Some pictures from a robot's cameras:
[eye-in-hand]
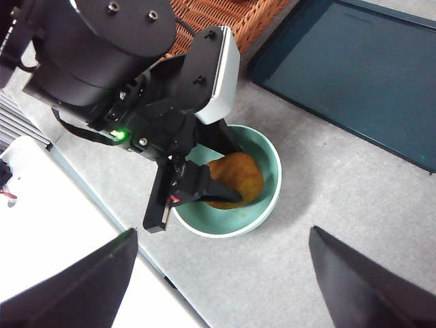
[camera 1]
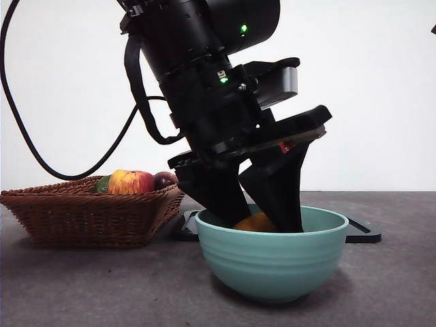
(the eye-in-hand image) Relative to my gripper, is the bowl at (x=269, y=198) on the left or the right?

right

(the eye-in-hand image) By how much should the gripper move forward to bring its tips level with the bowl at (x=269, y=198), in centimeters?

17.5

